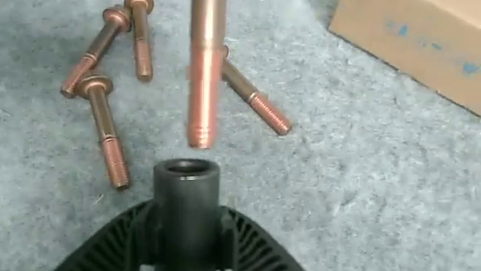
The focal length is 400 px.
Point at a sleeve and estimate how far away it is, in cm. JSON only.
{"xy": [186, 182], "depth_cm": 10.9}
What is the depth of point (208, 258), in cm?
11.7
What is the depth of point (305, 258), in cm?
19.0
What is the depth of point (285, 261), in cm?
9.9
